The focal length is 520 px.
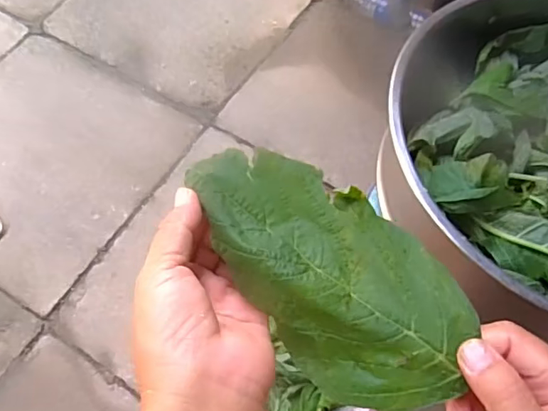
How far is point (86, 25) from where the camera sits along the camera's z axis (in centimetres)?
122.2

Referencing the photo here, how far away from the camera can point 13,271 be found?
94.2 cm

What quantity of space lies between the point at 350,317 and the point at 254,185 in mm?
92

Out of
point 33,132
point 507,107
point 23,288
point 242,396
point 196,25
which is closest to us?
point 242,396

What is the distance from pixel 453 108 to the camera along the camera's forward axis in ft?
1.517

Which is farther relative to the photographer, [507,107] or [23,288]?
[23,288]

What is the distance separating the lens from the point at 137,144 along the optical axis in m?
1.046

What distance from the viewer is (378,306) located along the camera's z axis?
0.917 feet

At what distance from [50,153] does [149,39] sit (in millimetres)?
351

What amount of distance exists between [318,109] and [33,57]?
2.144ft

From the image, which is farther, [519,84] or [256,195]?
[519,84]

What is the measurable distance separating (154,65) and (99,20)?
0.660 ft

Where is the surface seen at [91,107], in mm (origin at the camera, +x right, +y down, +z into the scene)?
(-386, -206, 1100)

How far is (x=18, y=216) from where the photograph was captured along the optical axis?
0.985m

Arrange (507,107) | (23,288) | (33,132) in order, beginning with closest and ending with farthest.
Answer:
1. (507,107)
2. (23,288)
3. (33,132)

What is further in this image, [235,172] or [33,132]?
[33,132]

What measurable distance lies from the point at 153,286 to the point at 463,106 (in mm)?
334

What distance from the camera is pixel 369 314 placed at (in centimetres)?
27.6

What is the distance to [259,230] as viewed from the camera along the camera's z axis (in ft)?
0.960

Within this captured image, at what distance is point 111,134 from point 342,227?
2.847 ft

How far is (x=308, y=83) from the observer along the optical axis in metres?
1.120

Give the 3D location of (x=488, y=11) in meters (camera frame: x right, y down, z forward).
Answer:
(0.188, -0.169, 0.458)

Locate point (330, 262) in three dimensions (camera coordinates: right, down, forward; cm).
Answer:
(3.1, 3.1, 28.7)
